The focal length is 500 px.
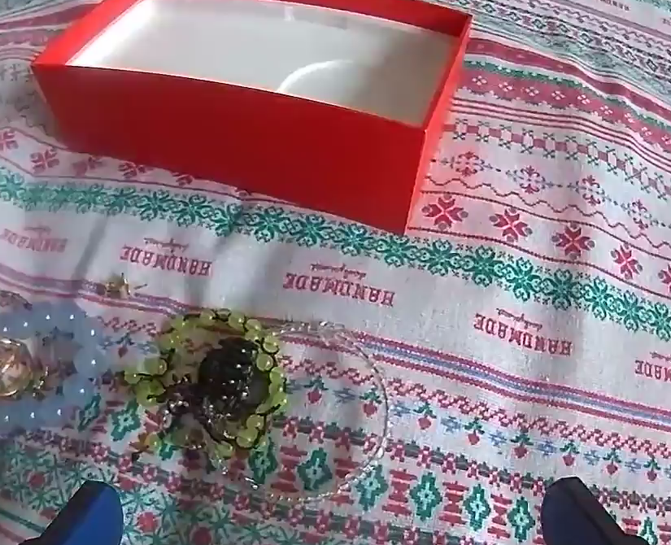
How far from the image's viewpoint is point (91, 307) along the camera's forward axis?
180 millimetres

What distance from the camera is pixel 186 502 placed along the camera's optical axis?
0.144 meters

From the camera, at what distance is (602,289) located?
185 mm

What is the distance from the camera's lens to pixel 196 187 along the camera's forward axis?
0.213 meters

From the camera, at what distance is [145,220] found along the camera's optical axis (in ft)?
0.655

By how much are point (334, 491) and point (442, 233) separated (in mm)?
110

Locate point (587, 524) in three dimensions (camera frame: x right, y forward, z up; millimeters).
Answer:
(47, 76, -45)

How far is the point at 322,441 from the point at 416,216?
101 millimetres

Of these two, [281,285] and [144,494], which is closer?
[144,494]

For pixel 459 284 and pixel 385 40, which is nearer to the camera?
pixel 459 284

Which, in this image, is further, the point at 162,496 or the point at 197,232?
the point at 197,232

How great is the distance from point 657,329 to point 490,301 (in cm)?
7.9

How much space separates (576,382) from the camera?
0.167 metres

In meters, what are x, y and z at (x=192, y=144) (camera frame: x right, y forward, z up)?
(-0.059, 0.198, 0.054)

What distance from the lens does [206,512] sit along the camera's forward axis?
14.0cm

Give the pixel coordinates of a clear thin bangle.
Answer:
(364, 419)

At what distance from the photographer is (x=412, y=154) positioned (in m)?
0.163

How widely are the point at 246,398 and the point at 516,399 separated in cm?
9.5
